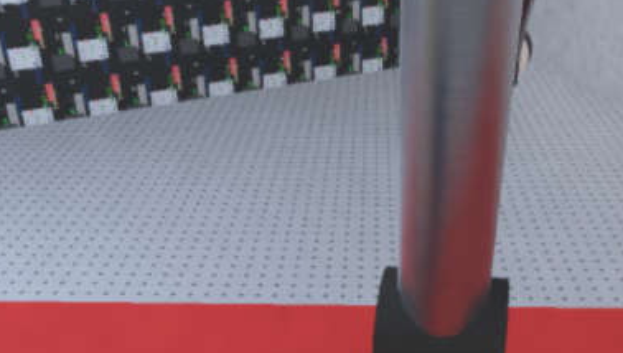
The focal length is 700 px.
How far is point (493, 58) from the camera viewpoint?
0.250m

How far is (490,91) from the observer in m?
0.258

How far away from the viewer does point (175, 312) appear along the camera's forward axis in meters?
0.707

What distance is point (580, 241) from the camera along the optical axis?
90.03 inches

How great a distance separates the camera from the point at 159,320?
0.697m
